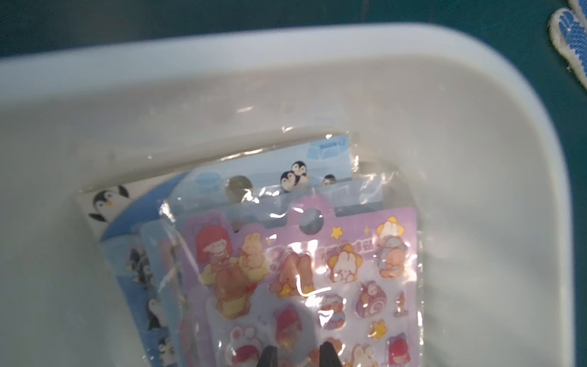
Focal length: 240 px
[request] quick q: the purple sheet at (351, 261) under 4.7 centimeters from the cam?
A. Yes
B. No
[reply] B.
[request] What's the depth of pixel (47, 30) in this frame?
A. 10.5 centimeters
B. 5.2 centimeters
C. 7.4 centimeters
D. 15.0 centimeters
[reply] A.
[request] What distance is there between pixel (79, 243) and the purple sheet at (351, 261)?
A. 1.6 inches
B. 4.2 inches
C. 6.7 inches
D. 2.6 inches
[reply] B.
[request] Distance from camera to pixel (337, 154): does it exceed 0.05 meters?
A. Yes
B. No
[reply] A.
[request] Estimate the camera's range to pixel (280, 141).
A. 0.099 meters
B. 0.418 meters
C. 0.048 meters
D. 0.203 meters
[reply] A.
